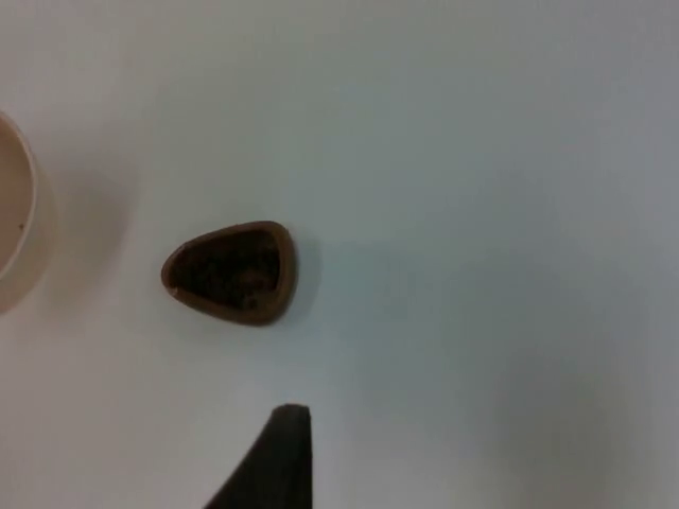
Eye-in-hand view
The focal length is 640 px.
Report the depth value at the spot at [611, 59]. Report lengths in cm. Somewhere near 48 cm.
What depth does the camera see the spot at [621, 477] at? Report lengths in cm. Roughly 37 cm.
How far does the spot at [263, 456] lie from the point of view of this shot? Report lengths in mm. Looks like 96 mm.
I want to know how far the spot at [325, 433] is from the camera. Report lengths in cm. Close to 41 cm.
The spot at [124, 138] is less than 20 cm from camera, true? No
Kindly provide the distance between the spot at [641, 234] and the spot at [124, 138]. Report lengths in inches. That's roughly 15 in.
